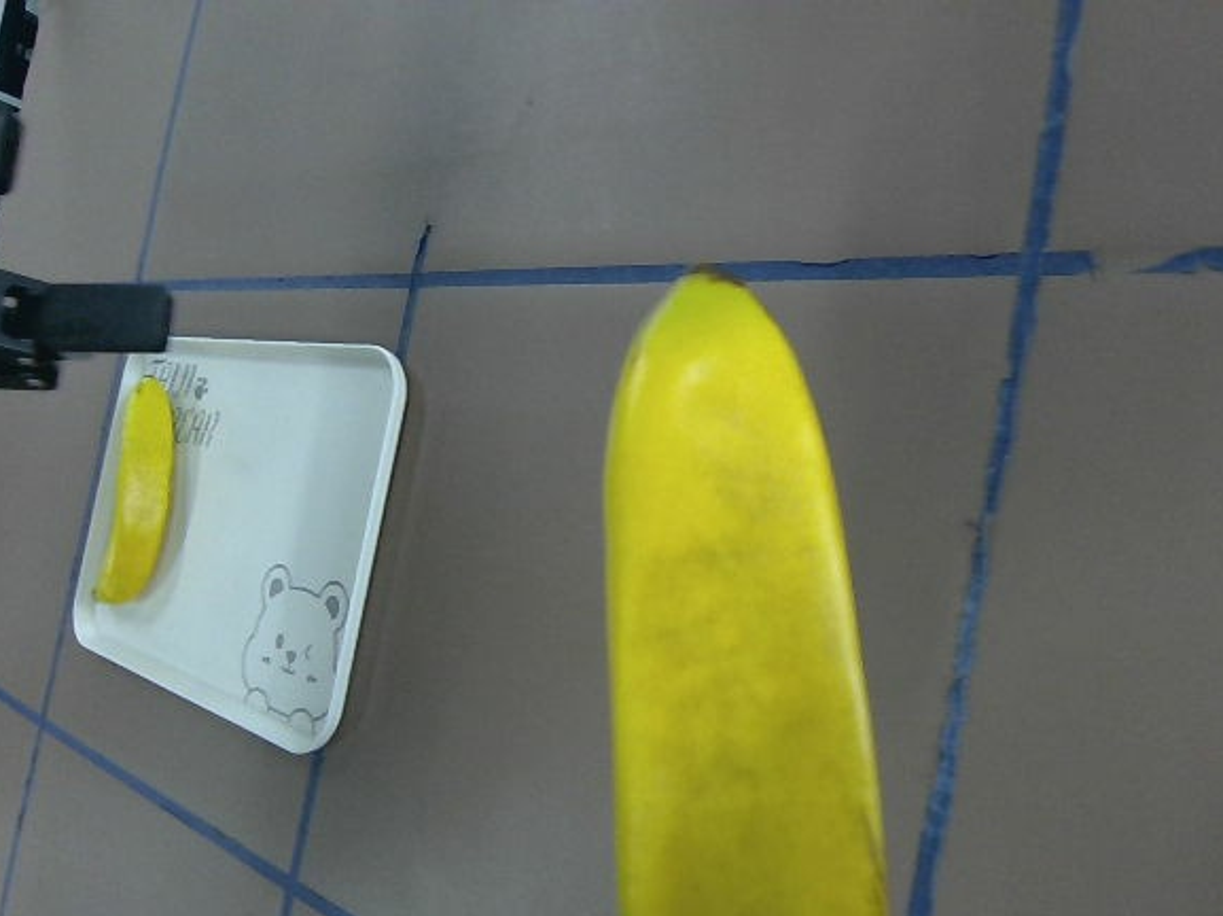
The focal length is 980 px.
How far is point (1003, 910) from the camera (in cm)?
36.9
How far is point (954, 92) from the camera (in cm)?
43.2
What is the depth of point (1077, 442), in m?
0.379
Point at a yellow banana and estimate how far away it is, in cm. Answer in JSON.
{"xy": [740, 679], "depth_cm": 12.6}
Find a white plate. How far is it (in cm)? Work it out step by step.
Position in the image: (266, 533)
Endpoints: (198, 704), (273, 342)
Apparent size = sqrt((273 - 198)^2 + (704 - 342)^2) = 370 px
Actual size ≈ 26.9 cm
Distance = focal length * actual size / apparent size = 980 * 26.9 / 370 = 71.2 cm
